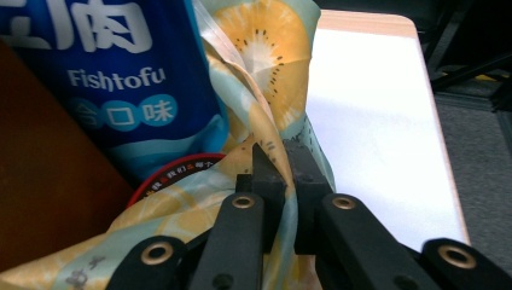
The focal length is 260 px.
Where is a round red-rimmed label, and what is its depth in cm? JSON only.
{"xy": [182, 173], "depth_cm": 12.4}
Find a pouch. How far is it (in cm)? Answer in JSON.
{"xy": [122, 79], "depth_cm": 9.6}
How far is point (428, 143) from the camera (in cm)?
21.5
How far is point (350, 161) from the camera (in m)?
0.207
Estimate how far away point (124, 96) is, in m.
0.100
